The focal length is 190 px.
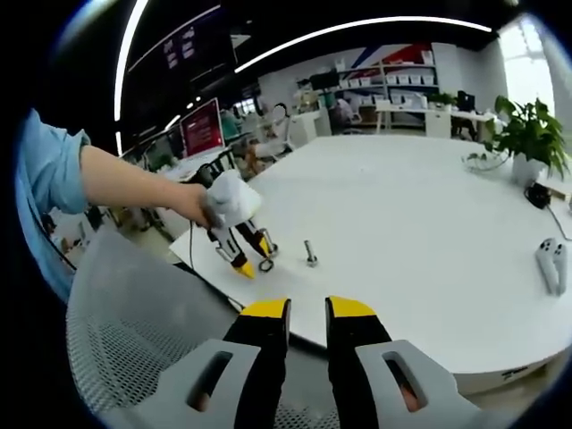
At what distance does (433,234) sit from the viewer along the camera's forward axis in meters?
0.338

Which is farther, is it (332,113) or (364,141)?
(332,113)

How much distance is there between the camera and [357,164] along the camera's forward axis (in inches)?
29.09

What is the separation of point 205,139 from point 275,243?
68.2cm

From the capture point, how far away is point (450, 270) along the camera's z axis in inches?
10.03

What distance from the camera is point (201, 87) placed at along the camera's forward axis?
3750mm

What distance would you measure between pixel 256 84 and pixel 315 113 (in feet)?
8.643

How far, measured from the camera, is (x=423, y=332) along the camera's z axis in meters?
0.191

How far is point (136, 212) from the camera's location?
10.013 feet

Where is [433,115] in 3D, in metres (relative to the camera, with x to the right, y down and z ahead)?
(1.975, -1.468, 1.979)

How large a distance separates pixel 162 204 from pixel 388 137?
118.8 cm

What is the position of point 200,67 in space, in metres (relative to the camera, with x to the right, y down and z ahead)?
(-2.277, -3.433, 2.931)

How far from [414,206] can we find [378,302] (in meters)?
0.296

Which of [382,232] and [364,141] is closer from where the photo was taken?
[382,232]

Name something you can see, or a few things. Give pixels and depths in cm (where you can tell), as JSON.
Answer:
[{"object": "mesh chair", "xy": [134, 349]}, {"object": "table", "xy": [429, 222], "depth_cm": 36.8}]

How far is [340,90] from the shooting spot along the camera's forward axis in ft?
15.246

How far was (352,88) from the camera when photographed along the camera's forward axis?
173.52 inches

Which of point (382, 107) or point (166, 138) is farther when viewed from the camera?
point (166, 138)
